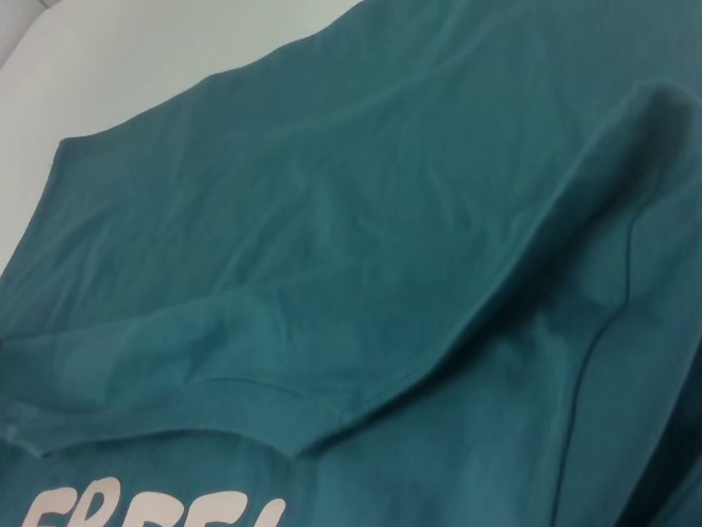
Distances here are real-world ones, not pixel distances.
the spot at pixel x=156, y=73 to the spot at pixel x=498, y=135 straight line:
42.6 centimetres
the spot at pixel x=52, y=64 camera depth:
90.8 centimetres
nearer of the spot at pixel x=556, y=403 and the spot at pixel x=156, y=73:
The spot at pixel x=556, y=403
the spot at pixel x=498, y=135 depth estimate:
36.8 centimetres
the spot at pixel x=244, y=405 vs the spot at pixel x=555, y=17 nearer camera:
The spot at pixel x=244, y=405
